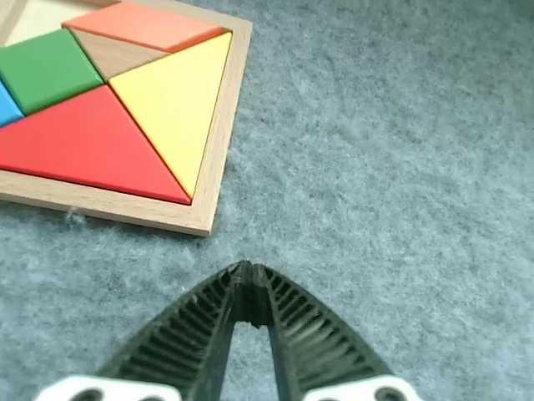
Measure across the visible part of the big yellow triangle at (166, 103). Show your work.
Actual size: about 4.4 cm
Opposite edges: (115, 91), (212, 115)
Size in the image = sqrt((212 - 115)^2 + (115 - 91)^2) = 100 px
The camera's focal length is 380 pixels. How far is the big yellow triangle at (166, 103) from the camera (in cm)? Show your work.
Depth = focal length * actual size / size in the image = 380 * 4.4 / 100 = 16.7 cm
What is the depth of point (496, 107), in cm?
23.4
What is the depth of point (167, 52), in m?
0.184
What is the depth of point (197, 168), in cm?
16.6
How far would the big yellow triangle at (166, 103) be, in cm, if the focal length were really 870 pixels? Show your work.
Depth = focal length * actual size / size in the image = 870 * 4.4 / 100 = 38.3 cm
